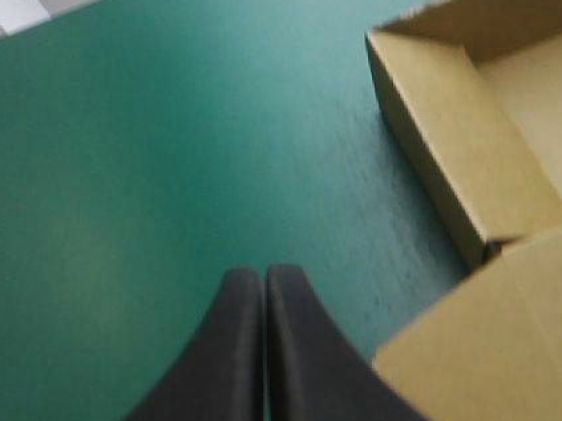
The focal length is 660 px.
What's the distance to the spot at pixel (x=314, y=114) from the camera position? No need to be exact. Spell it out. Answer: Twenty-two inches.
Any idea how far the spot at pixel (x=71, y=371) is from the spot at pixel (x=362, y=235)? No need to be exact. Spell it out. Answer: Ten inches.
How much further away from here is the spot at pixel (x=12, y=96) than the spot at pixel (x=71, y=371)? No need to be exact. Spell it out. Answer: Five inches.
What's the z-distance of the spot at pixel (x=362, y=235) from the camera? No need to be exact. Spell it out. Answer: Twenty inches.
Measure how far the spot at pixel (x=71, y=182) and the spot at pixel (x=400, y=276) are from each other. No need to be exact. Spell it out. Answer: Twelve inches.
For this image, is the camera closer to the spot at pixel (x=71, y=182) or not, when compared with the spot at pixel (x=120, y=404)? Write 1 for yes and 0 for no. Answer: 0
